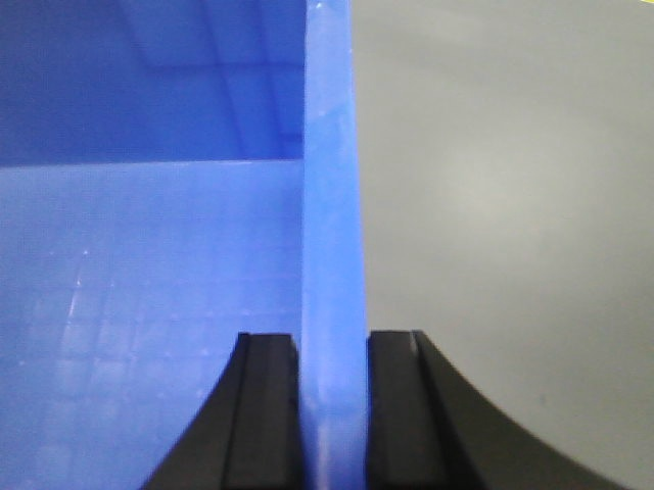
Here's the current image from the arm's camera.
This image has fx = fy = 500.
Which is closest to the camera between the surface at x=478, y=472 and the surface at x=289, y=385?
The surface at x=478, y=472.
Which is closest to the camera between the surface at x=338, y=106 and the surface at x=133, y=400?
The surface at x=338, y=106.
Which is closest to the camera between the surface at x=158, y=161 and the surface at x=270, y=60?
The surface at x=270, y=60.
Depth estimate for the surface at x=328, y=276, please. Roughly is fine. Say it as you would aloud.
One hundred thirteen millimetres.
dist the surface at x=289, y=385 to the surface at x=158, y=161? Roughly is fine. Say it as you would aloud.
Two hundred sixty-five millimetres.
how far apart the surface at x=133, y=400 and the surface at x=328, y=276
Roughly is fine. Say it as you would aloud.
Two hundred three millimetres.
